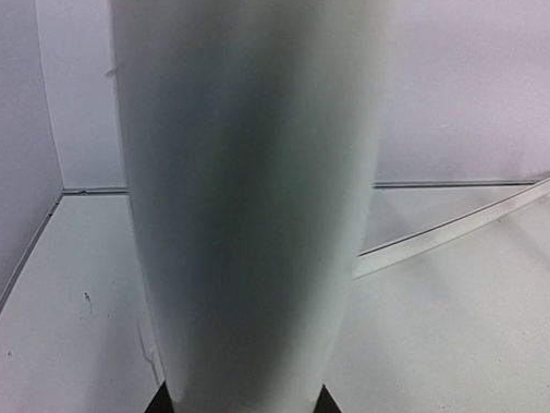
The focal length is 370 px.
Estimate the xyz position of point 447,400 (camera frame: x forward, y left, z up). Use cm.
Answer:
(25.9, -14.5, -16.1)

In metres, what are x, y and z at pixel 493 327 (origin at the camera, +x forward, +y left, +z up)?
(0.324, -0.226, -0.125)

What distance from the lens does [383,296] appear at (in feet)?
1.187

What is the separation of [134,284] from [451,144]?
539 mm

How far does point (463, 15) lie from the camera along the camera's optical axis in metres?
0.467

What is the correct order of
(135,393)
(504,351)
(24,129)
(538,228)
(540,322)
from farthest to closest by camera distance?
(538,228) > (24,129) > (540,322) > (504,351) > (135,393)

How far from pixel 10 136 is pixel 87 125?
13.5 cm

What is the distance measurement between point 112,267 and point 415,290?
32.4cm

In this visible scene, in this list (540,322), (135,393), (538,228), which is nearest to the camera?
(135,393)

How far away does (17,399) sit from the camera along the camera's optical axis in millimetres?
220

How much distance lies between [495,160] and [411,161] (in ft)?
0.645

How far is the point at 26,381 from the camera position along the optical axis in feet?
0.776

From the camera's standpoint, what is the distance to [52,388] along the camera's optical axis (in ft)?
0.781

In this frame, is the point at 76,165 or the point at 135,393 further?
the point at 76,165

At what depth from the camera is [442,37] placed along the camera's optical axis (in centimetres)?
48.3

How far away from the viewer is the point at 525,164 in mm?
643

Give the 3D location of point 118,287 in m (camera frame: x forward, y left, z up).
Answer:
(0.346, 0.157, -0.083)

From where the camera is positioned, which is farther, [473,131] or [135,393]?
[473,131]

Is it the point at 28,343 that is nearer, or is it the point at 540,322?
the point at 28,343

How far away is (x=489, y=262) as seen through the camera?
0.413m

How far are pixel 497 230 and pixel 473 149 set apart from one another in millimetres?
190

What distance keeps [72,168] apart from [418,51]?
21.64 inches

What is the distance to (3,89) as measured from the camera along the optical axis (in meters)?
0.323
